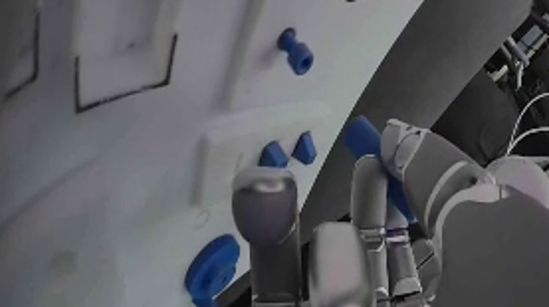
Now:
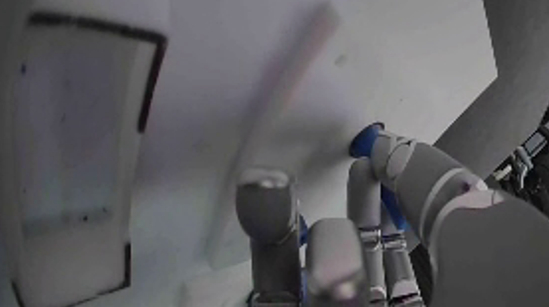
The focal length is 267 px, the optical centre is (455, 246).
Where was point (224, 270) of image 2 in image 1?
[241, 115]
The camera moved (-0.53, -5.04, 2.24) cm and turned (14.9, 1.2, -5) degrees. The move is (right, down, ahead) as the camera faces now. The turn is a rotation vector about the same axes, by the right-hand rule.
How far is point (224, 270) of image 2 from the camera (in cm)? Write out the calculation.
In image 1: (241, 115)
Lens distortion: too large to triangulate
Estimated depth ≈ 11.0 cm
